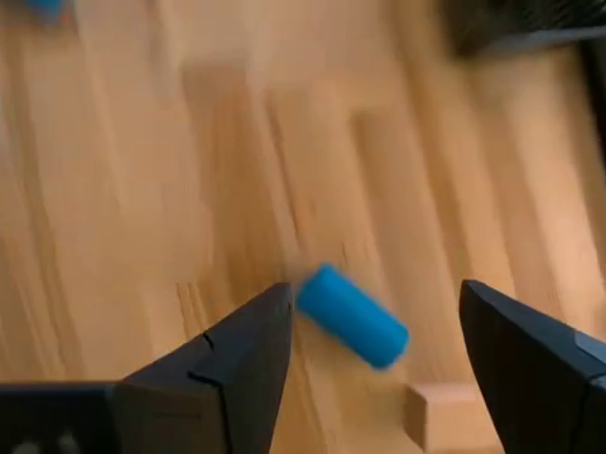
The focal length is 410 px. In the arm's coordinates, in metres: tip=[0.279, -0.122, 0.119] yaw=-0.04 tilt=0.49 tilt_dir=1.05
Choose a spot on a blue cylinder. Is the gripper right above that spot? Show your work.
Blue cylinder: at (332, 302)
Going straight down, the gripper lands at: (309, 277)
Error right in the picture ≈ 0.013 m
Error up in the picture ≈ -0.014 m
Picture right, in the arm's axes = (cos(yaw), sin(yaw)) = (cos(-0.04), sin(-0.04)) = (0.999, -0.040)
Picture up, in the arm's axes = (-sin(yaw), cos(yaw)) = (0.040, 0.999)
Move = error right × picture right + error up × picture up = 0.013 × (0.999, -0.040) + (-0.014) × (0.040, 0.999) = (0.012, -0.015) m
Target = tip + move = (0.279, -0.122) + (0.012, -0.015) = (0.291, -0.137) m
Distance to move = √(0.012² + (-0.015)²) = 0.019 m
Lined up (within 0.02 m)? 0.019 < 0.02, so yes
